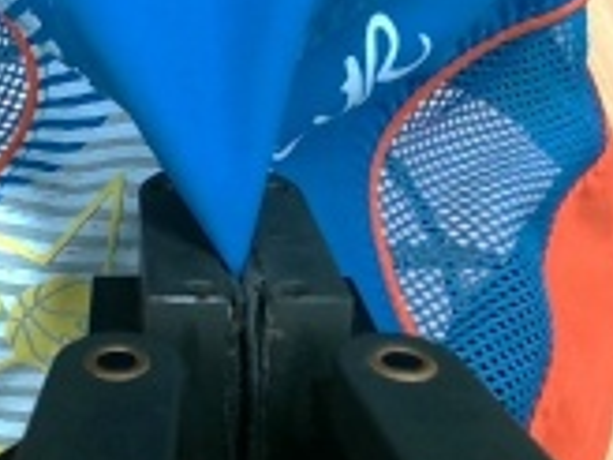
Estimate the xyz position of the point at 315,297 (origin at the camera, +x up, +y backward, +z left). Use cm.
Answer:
(-0.6, -8.2, -0.1)

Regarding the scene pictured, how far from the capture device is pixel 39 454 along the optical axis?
5.8 centimetres

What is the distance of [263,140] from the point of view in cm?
9.3

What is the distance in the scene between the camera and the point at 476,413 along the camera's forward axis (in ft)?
0.228

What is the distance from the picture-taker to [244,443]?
0.086 meters

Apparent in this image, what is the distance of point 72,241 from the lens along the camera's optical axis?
0.116 m

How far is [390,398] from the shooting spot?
0.071 m

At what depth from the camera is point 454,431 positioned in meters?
0.067

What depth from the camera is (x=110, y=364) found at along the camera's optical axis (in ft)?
0.237

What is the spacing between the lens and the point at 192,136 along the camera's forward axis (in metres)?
0.091
